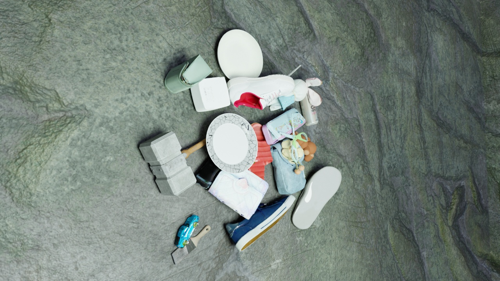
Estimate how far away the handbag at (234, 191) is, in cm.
111.8
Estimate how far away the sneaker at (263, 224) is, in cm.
120.4
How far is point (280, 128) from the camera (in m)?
1.224
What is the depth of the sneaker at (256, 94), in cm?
116.9
